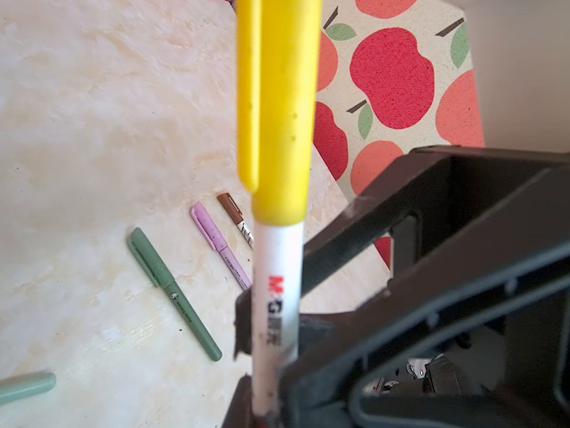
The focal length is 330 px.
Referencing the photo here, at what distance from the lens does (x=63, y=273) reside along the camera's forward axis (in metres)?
0.249

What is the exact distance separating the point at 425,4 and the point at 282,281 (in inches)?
27.06

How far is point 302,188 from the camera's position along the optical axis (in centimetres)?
6.0

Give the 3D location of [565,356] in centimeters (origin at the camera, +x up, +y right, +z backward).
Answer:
(-2.9, 6.2, -7.6)

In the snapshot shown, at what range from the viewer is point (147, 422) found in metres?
0.247

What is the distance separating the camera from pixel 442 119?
2.033 ft

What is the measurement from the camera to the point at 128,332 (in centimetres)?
26.4

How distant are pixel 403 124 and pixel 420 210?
60.7 centimetres

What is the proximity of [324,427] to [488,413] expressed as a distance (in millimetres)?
41

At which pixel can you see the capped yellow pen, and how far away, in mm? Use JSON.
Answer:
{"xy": [274, 304], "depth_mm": 66}

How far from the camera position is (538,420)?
0.255ft

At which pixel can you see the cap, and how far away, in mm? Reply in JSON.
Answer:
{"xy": [279, 86], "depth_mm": 53}

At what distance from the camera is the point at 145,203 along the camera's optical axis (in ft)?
1.078

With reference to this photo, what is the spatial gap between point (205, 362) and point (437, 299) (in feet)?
0.931

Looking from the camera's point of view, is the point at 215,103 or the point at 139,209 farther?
the point at 215,103

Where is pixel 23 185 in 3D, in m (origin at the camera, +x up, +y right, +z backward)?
(0.022, -0.212, -0.255)

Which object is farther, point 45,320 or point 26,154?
point 26,154

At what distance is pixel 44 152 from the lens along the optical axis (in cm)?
27.8
